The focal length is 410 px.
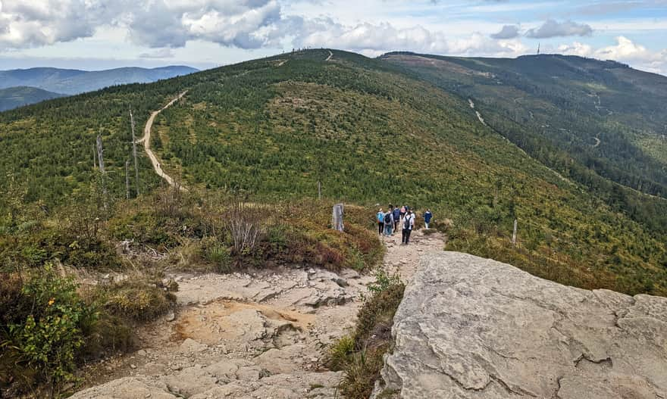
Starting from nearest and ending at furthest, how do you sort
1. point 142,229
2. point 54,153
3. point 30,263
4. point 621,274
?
point 30,263, point 142,229, point 621,274, point 54,153

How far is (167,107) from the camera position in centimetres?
4941

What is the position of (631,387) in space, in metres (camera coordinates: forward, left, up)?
(3.48, -2.51, -1.58)

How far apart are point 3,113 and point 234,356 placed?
2169 inches

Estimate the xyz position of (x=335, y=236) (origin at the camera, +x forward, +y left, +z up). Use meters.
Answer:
(13.12, -0.06, -1.18)

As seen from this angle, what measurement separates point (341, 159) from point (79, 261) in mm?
33871

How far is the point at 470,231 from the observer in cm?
1873

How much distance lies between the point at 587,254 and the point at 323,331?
28526mm

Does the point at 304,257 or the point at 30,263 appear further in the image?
the point at 304,257

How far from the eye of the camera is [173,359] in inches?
220

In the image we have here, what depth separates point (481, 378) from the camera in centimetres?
350

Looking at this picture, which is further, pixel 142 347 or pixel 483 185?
pixel 483 185

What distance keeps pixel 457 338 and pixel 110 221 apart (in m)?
9.25

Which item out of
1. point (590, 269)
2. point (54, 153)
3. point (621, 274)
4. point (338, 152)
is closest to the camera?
point (590, 269)

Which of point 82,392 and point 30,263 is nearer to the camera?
point 82,392

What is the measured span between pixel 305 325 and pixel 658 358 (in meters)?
5.04

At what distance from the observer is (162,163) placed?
104 ft

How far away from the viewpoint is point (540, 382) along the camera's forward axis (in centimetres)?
352

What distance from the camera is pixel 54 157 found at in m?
29.6

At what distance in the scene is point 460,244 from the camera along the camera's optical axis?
15.5 metres

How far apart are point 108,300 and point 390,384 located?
4.59 metres

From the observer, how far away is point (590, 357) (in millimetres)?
3834

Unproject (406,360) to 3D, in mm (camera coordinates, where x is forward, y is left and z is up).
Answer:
(3754, -665, -1467)
